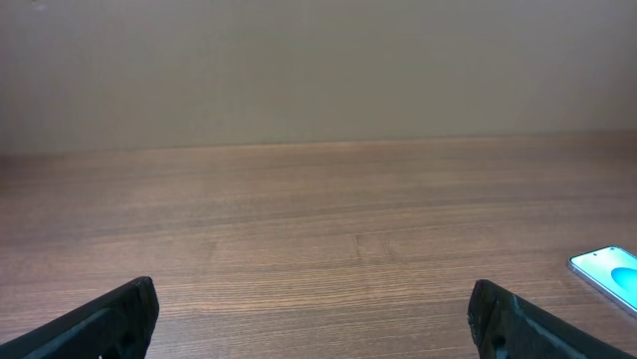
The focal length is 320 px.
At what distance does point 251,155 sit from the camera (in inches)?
22.97

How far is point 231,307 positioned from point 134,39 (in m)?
0.461

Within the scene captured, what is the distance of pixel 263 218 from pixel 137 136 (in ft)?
1.143

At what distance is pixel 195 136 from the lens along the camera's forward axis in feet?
1.992

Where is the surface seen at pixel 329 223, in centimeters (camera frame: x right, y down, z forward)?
(1.4, 5.4, 40.7)

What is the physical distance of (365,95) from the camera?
0.593m

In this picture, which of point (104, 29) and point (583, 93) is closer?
point (104, 29)

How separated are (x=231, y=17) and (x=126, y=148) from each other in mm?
315

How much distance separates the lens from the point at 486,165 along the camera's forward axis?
54.2 cm

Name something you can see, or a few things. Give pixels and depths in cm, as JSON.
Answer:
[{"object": "plain beige wall", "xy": [318, 70], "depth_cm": 56.4}]

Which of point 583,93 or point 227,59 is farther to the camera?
point 583,93

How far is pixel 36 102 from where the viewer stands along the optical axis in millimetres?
551

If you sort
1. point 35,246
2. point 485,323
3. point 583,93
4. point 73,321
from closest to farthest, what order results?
point 73,321 < point 485,323 < point 35,246 < point 583,93

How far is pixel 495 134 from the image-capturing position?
0.657 metres

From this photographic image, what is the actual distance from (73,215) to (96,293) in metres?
0.173

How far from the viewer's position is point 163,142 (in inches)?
23.93

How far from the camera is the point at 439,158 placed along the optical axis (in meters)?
0.565

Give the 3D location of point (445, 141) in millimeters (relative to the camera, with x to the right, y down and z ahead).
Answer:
(247, -77, 630)
